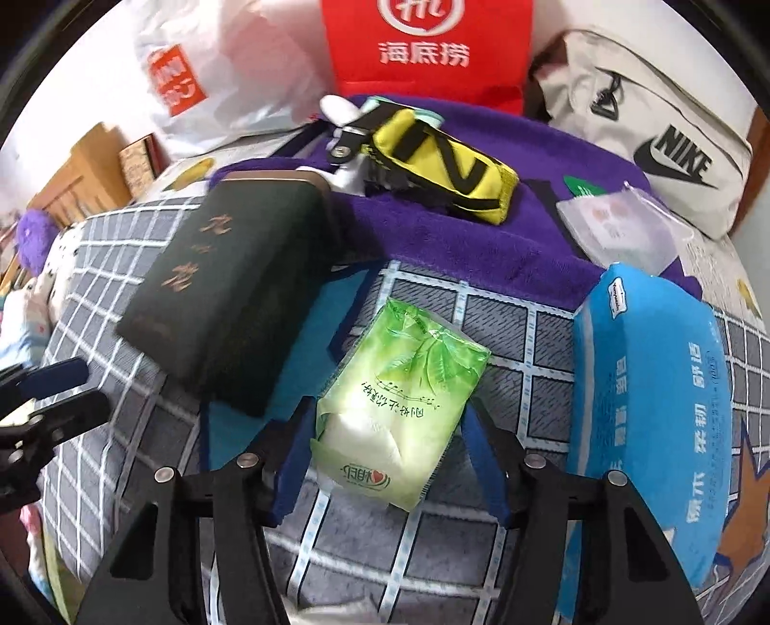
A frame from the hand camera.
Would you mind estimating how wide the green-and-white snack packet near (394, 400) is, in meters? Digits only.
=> 0.053
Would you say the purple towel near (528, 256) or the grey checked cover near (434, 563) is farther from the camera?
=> purple towel
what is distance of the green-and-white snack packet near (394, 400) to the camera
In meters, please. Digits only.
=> 0.112
